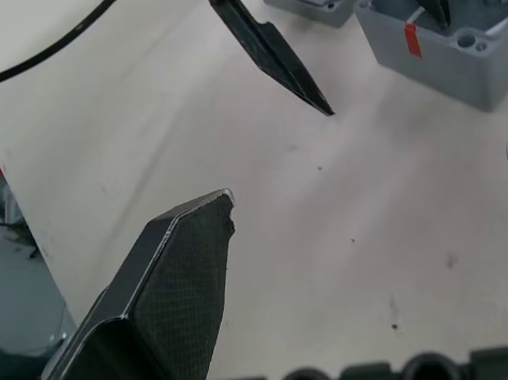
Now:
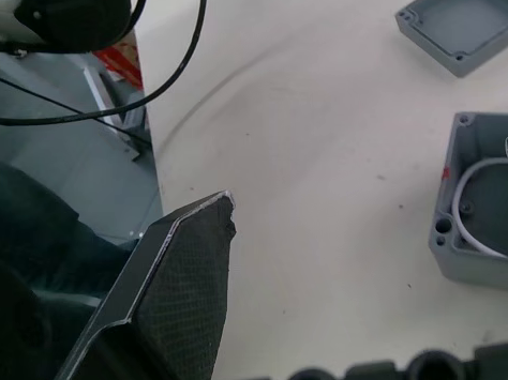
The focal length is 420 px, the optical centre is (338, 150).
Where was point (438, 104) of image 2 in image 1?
[327, 58]
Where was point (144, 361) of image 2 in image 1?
on the gripper
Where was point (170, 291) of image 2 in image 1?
on the gripper
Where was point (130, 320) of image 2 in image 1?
on the gripper
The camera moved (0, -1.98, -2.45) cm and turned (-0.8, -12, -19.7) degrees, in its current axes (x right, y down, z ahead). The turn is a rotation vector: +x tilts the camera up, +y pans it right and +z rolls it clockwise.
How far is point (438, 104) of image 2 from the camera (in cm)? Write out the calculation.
Match in image 1: (327, 58)
Lens distortion: small
With the camera's turn undone = (327, 58) rotated by (0.8, 12, 19.7) degrees = (448, 67)
Shift in y = 67 - 104 = -37 px
Pixels from centre = 67 - 150 = -83 px
Depth = (focal length * move down - pixels from centre * move ahead) / shift = (420 * (-1.98) - (-83) * (-2.45)) / (-37) = (-831.6 - 203.35) / (-37) = -1034.95 / (-37) = 28.0 cm
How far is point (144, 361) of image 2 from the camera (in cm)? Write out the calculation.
Match in image 1: it moves with the camera, so can't triangulate
Depth ≈ 6.3 cm
